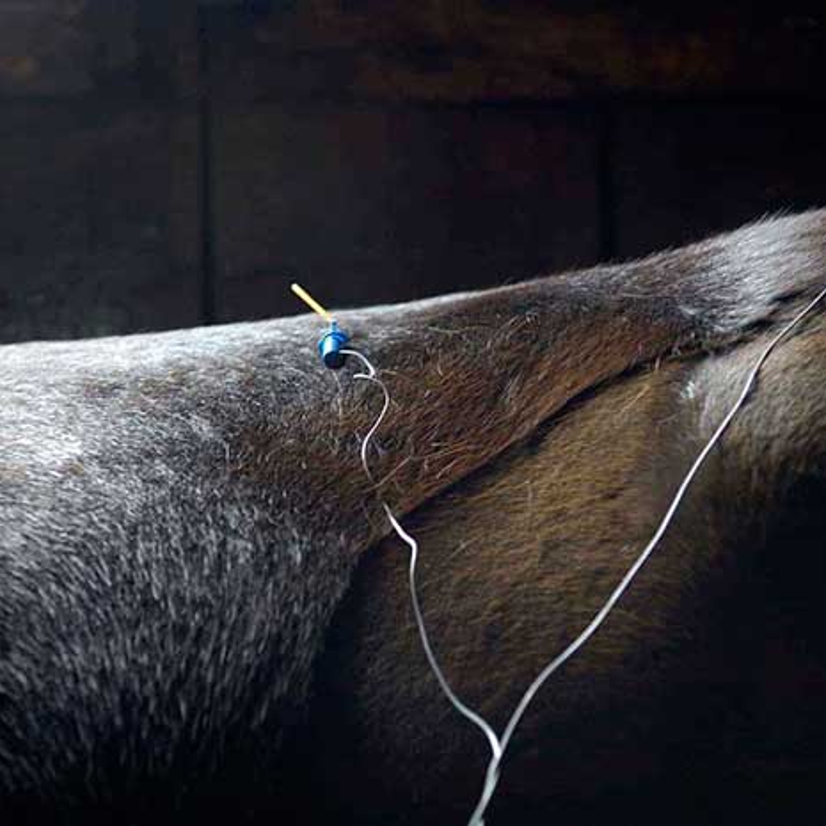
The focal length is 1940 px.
- depth of the white wire seen at <413, 567>
No need to be exact.
- 109 centimeters
- depth of the blue electrode clip seen at <329, 334>
No need to be exact.
- 122 centimeters
- depth of the spot at <816, 640>
No need to be exact.
- 106 centimeters
- depth of the spot at <475, 594>
No need to be exact.
- 109 centimeters
